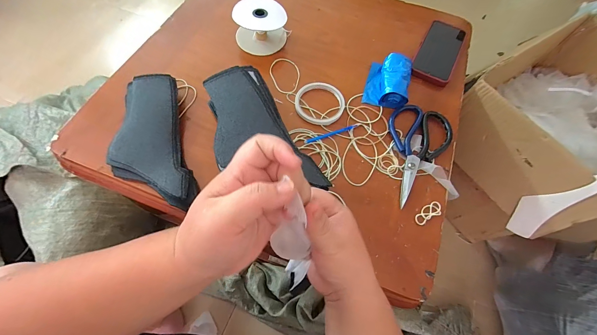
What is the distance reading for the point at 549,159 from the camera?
48.7 cm

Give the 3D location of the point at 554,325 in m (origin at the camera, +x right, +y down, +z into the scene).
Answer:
(0.497, 0.307, 0.521)

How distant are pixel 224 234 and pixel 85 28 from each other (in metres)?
1.424

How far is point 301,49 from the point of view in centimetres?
54.4

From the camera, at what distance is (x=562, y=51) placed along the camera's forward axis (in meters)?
0.705

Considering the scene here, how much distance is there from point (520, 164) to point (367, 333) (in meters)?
0.491

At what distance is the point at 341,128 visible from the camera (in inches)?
18.37

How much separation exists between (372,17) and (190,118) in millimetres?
449

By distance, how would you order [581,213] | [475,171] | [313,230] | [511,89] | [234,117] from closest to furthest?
[313,230] < [234,117] < [581,213] < [475,171] < [511,89]

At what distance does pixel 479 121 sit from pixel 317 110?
346 millimetres

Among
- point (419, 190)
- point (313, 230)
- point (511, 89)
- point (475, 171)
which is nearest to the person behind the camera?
point (313, 230)

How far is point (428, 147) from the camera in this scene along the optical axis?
1.491ft

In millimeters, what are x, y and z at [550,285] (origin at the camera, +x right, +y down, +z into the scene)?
(540, 254, 574)

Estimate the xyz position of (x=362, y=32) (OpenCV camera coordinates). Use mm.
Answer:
(136, -284, 564)

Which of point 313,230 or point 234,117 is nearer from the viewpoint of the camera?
point 313,230

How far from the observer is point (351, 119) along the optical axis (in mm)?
481

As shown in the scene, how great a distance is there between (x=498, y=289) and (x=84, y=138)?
3.092 feet

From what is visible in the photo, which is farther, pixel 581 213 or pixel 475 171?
pixel 475 171

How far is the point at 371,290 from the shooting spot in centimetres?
25.2

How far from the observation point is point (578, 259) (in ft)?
1.886

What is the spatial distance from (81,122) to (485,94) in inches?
28.75

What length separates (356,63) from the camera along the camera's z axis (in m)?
0.534

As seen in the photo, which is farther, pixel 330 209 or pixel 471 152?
pixel 471 152
